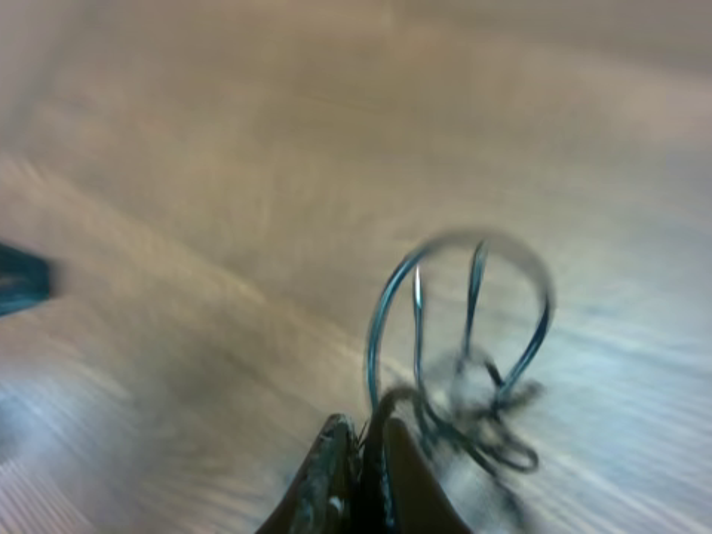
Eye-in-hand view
Query: Which one is deeper in the image, the spot at pixel [430, 393] or the spot at pixel [42, 435]?
Result: spot at pixel [42, 435]
Query: In this picture, how far from the camera is the spot at pixel [3, 416] in meters? A rough figure will do. Just the number.
Result: 0.58
Query: Can you estimate how far the spot at pixel [430, 393] is from the spot at pixel [564, 187] in meters? A rough figure will do. Just the number.
Result: 0.23
